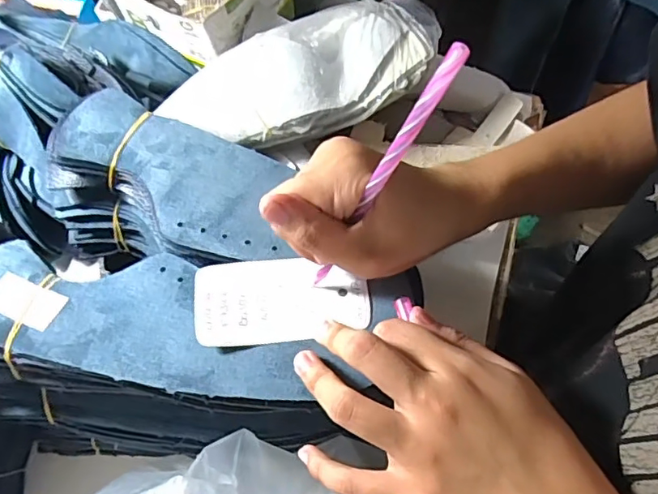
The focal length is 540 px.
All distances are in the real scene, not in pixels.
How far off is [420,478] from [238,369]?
0.389 feet

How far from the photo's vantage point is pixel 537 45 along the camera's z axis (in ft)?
3.403

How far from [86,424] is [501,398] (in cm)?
29.1

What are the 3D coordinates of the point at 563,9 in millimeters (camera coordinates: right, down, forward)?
(418, -422, 963)

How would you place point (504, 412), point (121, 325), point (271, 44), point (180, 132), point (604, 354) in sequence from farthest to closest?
1. point (271, 44)
2. point (180, 132)
3. point (121, 325)
4. point (604, 354)
5. point (504, 412)

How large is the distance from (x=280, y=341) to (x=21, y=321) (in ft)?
0.535

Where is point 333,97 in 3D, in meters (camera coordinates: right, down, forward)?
(0.004, -0.129, 0.472)

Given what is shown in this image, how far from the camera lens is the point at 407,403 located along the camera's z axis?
263 mm

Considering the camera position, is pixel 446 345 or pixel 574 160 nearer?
pixel 446 345

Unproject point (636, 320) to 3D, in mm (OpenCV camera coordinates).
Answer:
(165, 39, 286)

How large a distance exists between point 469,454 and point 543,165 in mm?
183

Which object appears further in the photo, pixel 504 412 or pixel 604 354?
pixel 604 354

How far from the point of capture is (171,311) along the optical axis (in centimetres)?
33.4

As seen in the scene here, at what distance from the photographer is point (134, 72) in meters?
0.584

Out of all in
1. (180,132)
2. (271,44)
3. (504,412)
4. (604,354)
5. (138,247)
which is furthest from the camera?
(271,44)

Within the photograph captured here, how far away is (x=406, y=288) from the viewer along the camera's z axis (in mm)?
337

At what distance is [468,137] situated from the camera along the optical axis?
1.724ft

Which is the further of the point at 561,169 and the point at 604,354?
the point at 561,169

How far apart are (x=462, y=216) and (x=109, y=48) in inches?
18.18

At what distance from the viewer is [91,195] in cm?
42.8

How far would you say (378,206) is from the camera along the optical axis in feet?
0.924

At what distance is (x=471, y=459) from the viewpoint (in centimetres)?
25.4

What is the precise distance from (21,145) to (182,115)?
0.152m
